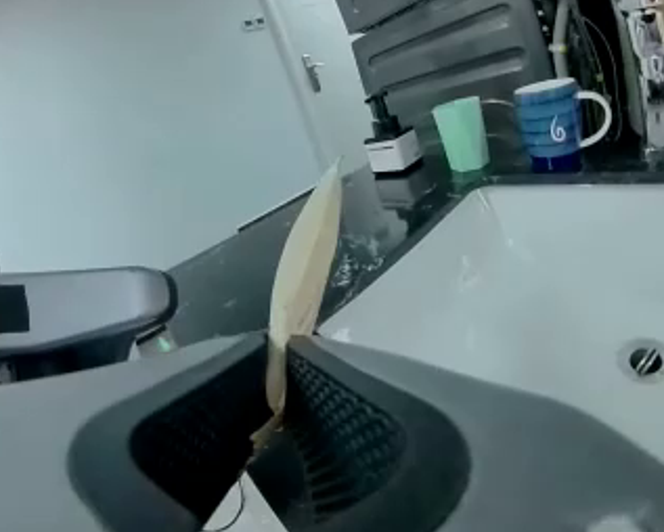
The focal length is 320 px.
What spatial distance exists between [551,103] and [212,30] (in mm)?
2266

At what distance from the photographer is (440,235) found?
0.338 meters

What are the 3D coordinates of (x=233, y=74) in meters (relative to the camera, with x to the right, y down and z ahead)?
(-0.670, -1.318, 1.850)

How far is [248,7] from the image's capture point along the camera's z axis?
1.777 m

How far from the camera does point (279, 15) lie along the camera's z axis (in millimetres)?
1941

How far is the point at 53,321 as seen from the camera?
0.101m

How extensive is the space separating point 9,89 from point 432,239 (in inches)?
88.23

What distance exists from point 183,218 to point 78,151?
2.556 feet

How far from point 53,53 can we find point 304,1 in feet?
6.572

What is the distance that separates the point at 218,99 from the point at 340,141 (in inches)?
42.56

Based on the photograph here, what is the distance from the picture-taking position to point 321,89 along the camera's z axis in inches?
90.55

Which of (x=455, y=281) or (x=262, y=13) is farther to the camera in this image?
(x=262, y=13)

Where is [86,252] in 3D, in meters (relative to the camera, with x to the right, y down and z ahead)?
(-1.444, -0.009, 1.574)

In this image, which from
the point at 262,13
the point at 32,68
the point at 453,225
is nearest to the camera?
the point at 453,225

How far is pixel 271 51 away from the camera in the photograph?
1.975 metres

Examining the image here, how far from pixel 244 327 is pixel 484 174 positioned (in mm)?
342

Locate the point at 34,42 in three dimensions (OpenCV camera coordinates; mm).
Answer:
(-1736, -1207, 1042)

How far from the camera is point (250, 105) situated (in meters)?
1.979

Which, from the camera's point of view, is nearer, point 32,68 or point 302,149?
point 32,68

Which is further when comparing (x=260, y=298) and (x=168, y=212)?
(x=168, y=212)

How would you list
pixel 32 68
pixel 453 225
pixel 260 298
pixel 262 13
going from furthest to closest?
pixel 262 13
pixel 32 68
pixel 453 225
pixel 260 298

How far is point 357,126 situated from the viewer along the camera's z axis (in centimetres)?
258.0

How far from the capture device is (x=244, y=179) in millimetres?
2082
